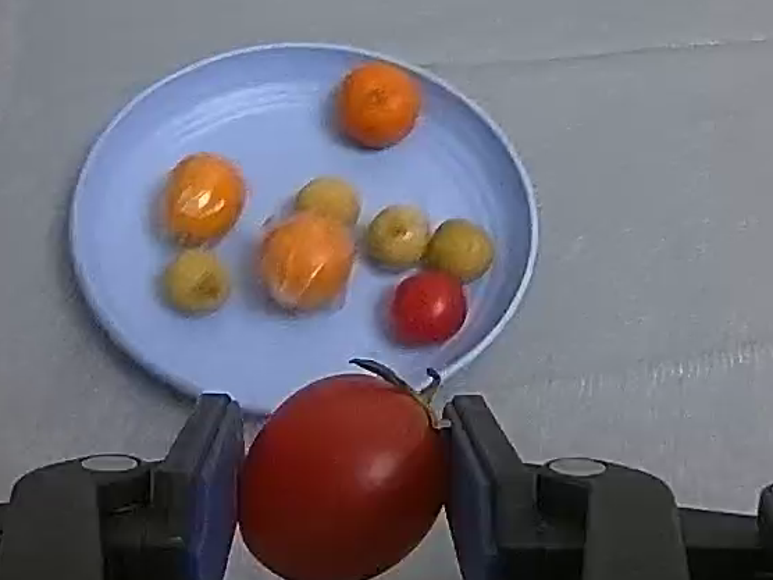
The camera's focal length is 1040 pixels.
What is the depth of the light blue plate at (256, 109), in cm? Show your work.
Physical span ≈ 19.9 cm
Edge pixels: (74, 265), (529, 180)
Span in the image = √((529 − 74)² + (265 − 180)²) = 463 px
Depth = focal length × physical span / span in the image = 1040 × 19.9 / 463 = 44.7 cm
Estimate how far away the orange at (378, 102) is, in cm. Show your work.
Physical span ≈ 3.9 cm
Edge pixels: (378, 63), (378, 148)
Span in the image = 148 − 63 = 85 px
Depth = focal length × physical span / span in the image = 1040 × 3.9 / 85 = 47.7 cm
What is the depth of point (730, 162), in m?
0.49
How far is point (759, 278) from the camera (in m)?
0.45
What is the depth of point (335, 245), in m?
0.41
